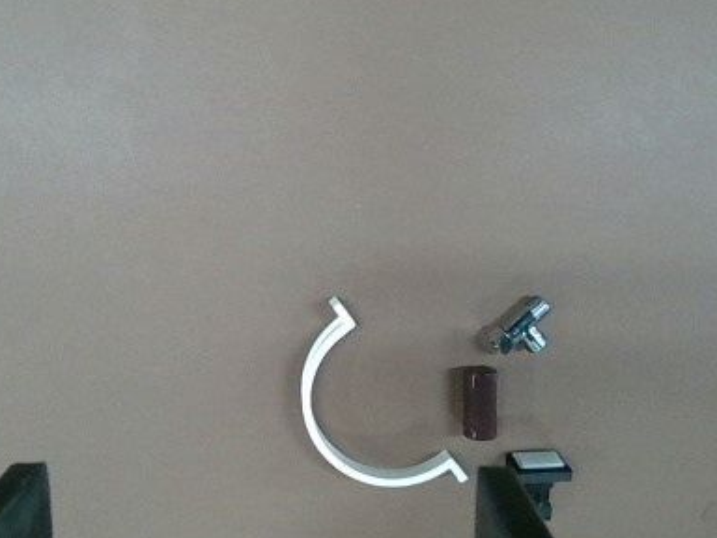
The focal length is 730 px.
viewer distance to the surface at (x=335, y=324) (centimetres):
63.5
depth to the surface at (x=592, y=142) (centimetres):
66.0
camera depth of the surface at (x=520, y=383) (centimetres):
67.8
